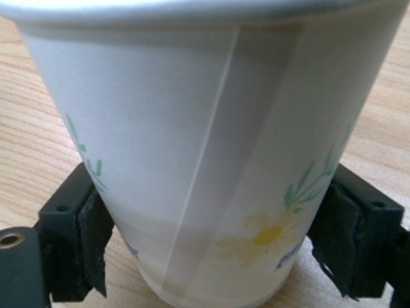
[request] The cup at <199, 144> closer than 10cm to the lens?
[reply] Yep.
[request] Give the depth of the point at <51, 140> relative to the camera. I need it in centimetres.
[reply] ~15.0cm.
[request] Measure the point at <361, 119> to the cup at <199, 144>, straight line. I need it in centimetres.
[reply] ~12.5cm.
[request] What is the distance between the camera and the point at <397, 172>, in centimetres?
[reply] ~13.1cm.
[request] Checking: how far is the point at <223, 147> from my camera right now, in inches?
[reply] ~1.8in.
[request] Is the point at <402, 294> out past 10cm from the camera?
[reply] Nope.
